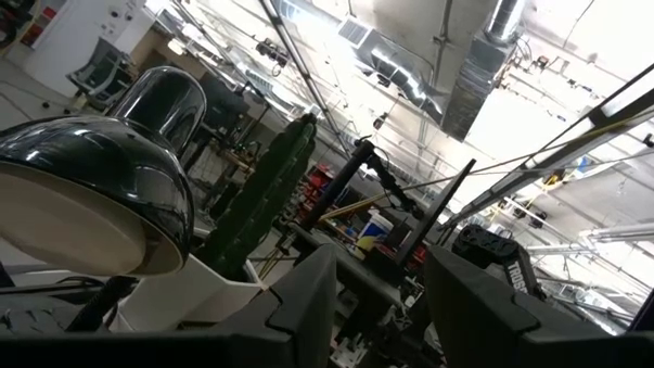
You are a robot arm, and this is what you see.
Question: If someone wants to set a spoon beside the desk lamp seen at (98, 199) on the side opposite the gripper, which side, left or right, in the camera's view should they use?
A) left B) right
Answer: A

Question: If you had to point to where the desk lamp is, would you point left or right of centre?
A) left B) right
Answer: A

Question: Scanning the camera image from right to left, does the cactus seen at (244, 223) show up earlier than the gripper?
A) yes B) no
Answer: B

